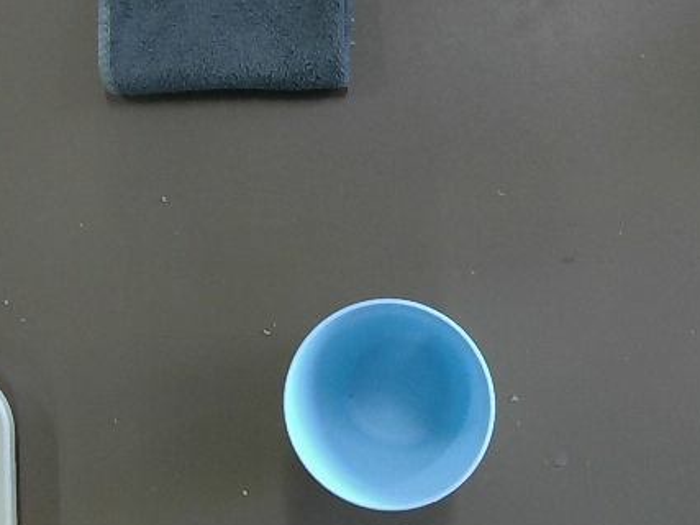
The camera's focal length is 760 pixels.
Query: I'm trying to tell which is farther from the camera, the surface at (392, 502) or the surface at (140, 493).
Result: surface at (140, 493)
Query: I want to know how far the surface at (405, 13) is from the camera. Answer in meters. Leave out the unit.
Result: 0.374
Query: I want to know how far the surface at (72, 366) is from the camera. Answer in meters. Leave out the unit.
Result: 0.376
Query: how about the surface at (210, 327), is it farther than 0.9 m from the camera
(yes/no)
Result: No.
Query: How much distance separates the camera from the surface at (68, 246)? Answer in meters. Leave out the unit.
Result: 0.382
Query: What is the distance between the camera and the surface at (638, 178)? Answer in meters. Leave out the unit.
Result: 0.353
Query: Now find how far the surface at (140, 493) is from the surface at (72, 366). Answer in meters. Leave out the unit.
Result: 0.071
Query: The surface at (638, 178) to the surface at (68, 246), how far? Answer in meters. Leave out the unit.
Result: 0.279
